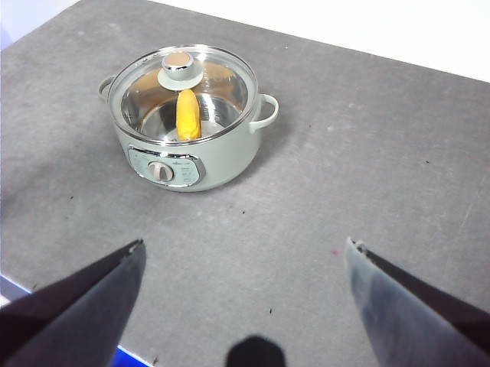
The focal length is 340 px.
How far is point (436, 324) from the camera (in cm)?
8.2
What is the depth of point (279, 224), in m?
0.56
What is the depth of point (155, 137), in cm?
63.0
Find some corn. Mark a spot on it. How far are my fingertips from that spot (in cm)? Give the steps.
Where the fingertips would meet: pixel (253, 265), depth ≈ 12.3 cm
Corn: pixel (187, 114), depth ≈ 58.8 cm
Forward = object depth - fingertip depth = 58.8 - 12.3 = 46.5 cm
Right of the fingertips ≈ -10.9 cm
Down from the fingertips ≈ -14.6 cm
Total distance = √(forward² + right² + down²) = √(46.5² + (-10.9)² + (-14.6)²) = 49.9 cm
